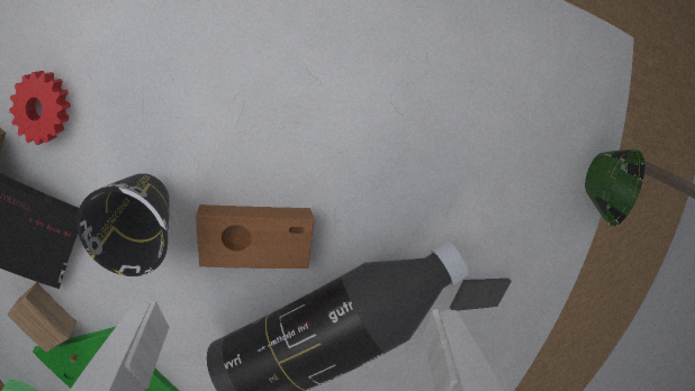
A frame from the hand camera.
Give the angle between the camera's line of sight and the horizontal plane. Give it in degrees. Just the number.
62
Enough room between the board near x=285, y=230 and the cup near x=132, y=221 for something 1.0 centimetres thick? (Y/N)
Y
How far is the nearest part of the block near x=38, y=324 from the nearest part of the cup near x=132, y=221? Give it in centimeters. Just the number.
11.7
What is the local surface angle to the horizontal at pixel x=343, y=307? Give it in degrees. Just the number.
66
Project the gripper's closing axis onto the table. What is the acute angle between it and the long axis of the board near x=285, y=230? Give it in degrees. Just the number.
6
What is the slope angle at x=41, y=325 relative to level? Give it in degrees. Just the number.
1
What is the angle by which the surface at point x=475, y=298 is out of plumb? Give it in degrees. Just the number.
90
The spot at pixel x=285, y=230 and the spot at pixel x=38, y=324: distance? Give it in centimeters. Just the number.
22.5
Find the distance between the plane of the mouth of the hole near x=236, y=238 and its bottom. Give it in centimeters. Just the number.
0.9
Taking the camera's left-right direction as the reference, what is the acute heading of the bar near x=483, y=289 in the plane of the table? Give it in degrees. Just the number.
14
